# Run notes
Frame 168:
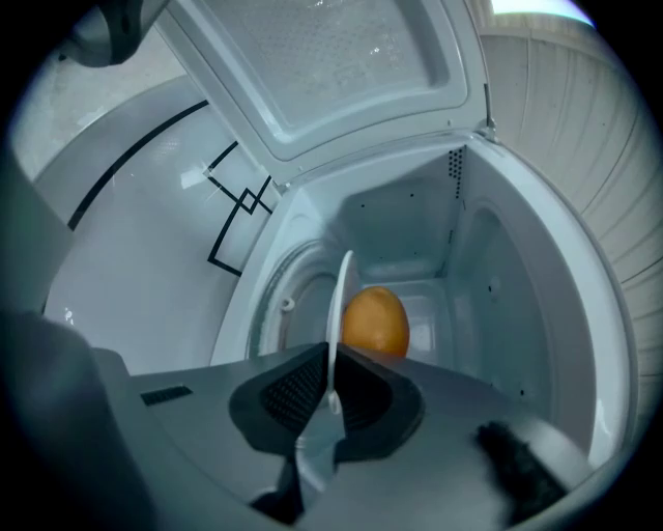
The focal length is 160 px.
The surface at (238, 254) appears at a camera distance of one hundred forty-eight millimetres.
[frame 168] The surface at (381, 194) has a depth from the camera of one hundred sixty-seven millimetres.
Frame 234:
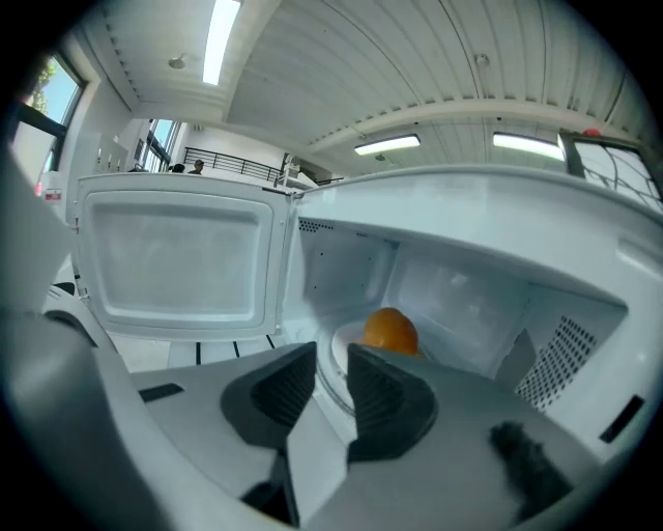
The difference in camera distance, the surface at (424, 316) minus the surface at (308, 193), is one hundred thirty-seven millimetres.
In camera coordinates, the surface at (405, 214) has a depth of eighty-one millimetres.
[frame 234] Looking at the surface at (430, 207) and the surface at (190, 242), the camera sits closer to the surface at (430, 207).
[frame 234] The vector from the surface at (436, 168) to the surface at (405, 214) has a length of twenty-nine millimetres.
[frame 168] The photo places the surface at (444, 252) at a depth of two hundred twenty-eight millimetres.
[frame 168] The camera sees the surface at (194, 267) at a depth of one hundred eight millimetres.
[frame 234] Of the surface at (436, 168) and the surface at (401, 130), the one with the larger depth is the surface at (401, 130).
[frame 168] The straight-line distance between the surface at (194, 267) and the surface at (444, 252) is three hundred twenty-eight millimetres.
